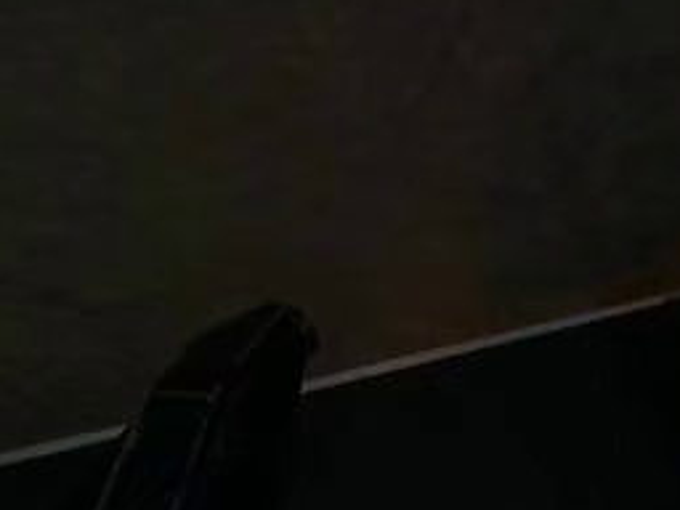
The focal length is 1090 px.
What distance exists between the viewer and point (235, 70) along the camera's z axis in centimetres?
32.2

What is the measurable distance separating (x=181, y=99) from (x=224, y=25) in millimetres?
38

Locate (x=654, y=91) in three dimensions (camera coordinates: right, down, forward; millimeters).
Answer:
(105, -55, 351)

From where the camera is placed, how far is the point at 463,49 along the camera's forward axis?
1.052 ft

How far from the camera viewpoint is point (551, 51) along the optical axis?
1.066 ft

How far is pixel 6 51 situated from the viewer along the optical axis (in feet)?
1.002

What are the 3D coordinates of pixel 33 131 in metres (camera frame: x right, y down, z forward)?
(-0.091, -0.037, 0.342)

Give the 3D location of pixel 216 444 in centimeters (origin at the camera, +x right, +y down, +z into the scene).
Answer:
(-0.9, 1.4, 8.5)

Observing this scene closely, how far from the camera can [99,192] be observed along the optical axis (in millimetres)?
378

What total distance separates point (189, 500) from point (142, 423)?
0.034 ft

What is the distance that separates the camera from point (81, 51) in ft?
1.011

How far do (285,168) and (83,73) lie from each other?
83 millimetres

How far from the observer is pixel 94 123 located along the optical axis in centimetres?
34.0

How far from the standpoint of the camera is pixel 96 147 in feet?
1.157

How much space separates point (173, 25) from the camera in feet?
0.988
